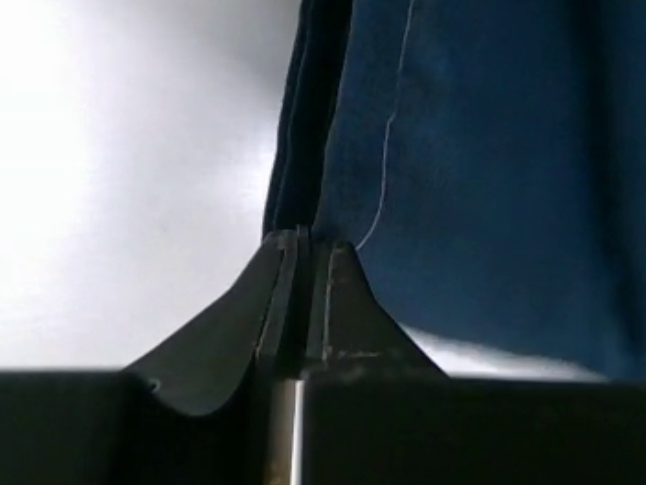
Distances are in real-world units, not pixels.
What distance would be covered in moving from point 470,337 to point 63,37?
0.19 metres

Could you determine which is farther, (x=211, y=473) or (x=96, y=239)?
(x=96, y=239)

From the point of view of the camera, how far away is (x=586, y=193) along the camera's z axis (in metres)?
0.28

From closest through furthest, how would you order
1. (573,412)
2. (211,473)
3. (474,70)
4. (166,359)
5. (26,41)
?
(573,412) < (211,473) < (166,359) < (26,41) < (474,70)

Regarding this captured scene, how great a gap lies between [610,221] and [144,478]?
0.899ft

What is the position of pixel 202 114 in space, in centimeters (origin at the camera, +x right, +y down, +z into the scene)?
(-4.2, -4.4, 24.8)

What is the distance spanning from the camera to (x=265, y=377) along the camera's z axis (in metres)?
0.09

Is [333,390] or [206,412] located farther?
[206,412]

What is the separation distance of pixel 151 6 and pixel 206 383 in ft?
0.58

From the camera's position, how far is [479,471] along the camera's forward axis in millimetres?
32

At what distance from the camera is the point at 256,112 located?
0.25m

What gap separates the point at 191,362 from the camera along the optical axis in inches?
3.32

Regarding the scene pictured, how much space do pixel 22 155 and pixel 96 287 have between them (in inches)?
2.34

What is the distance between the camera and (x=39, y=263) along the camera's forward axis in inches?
10.21

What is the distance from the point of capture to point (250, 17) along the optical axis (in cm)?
23.6

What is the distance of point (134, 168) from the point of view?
25.2 cm

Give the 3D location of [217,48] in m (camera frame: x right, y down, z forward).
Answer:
(-0.035, -0.065, 0.238)

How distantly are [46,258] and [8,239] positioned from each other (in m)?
0.01

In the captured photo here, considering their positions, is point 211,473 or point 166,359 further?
point 166,359

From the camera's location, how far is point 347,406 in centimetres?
3.4

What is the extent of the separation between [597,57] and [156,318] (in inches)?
7.64

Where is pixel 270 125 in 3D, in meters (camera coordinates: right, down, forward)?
(-0.019, -0.042, 0.257)

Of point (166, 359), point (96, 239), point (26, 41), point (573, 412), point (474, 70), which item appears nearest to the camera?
point (573, 412)
